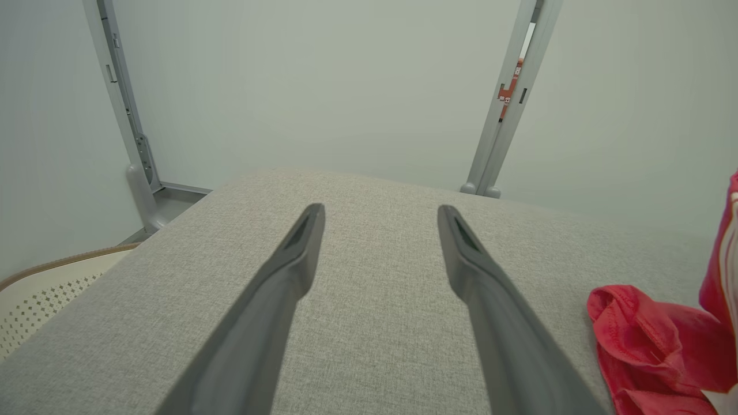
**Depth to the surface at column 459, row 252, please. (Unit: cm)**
8.1 centimetres

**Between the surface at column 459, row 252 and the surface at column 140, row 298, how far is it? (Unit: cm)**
27.1 centimetres

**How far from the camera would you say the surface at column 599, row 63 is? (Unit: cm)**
59.5 centimetres

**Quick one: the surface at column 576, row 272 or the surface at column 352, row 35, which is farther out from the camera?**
The surface at column 352, row 35

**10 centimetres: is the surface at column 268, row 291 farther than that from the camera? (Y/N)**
N

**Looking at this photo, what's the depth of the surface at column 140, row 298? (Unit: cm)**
22.8 centimetres

